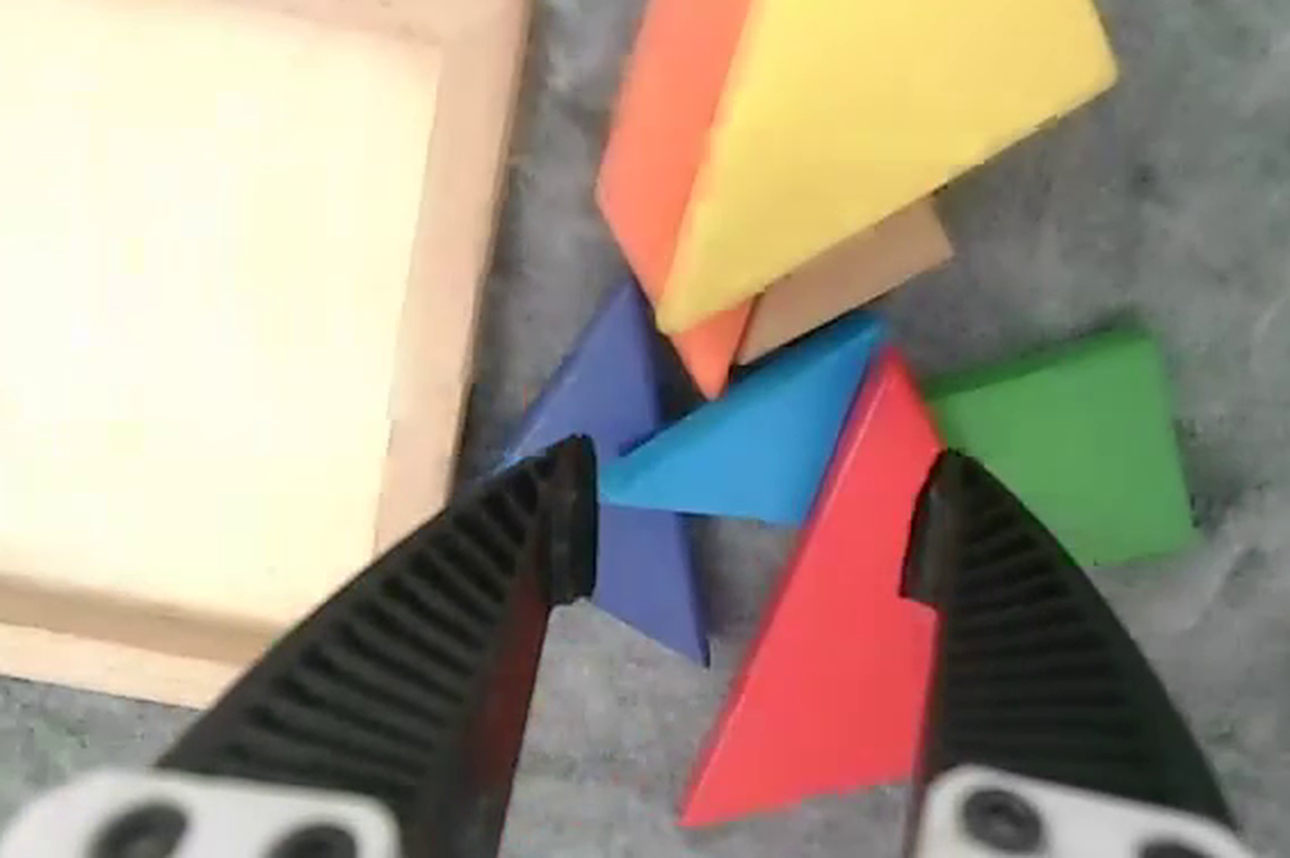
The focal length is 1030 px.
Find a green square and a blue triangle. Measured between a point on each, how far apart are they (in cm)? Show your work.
Green square: at (1069, 423), depth: about 15.3 cm
Blue triangle: at (750, 457), depth: about 14.9 cm
Difference across the image: about 4.8 cm
Depth difference = 15.3 - 14.9 = 0.4 cm
Total distance = sqrt(difference across the image^2 + depth difference^2) = sqrt(4.8^2 + 0.4^2) = 4.8 cm
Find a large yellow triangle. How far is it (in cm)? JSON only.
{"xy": [921, 26], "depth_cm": 12.7}
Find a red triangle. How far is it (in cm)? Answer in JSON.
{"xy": [825, 703], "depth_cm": 16.7}
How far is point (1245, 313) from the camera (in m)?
0.15
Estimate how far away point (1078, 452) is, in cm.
15.5
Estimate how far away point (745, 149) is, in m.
0.13
